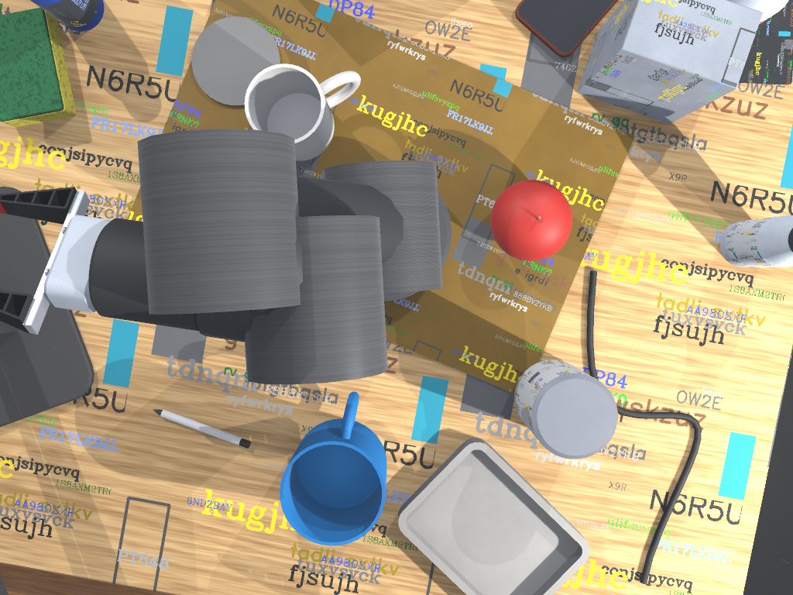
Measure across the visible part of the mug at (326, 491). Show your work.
True size ≈ 11.3 cm
Opposite edges: (291, 525), (380, 442)
Size in pixels = √((380 - 291)² + (525 - 442)²) = 122 px
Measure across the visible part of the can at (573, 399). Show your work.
True size ≈ 7.0 cm
Opposite edges: (536, 437), (595, 378)
Size in pixels = √((595 - 536)² + (437 - 378)²) = 83 px
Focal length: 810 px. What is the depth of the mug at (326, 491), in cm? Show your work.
Distance from the camera = focal length × true size / size in pixels = 810 × 11.3 / 122 = 75.0 cm
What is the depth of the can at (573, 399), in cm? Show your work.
Distance from the camera = focal length × true size / size in pixels = 810 × 7.0 / 83 = 68.3 cm
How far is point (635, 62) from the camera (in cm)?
64.9
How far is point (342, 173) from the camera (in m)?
0.649
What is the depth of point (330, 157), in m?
0.788
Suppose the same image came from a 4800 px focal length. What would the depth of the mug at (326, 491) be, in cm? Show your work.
Distance from the camera = focal length × true size / size in pixels = 4800 × 11.3 / 122 = 444.6 cm
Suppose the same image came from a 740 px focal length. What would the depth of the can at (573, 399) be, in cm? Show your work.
Distance from the camera = focal length × true size / size in pixels = 740 × 7.0 / 83 = 62.4 cm
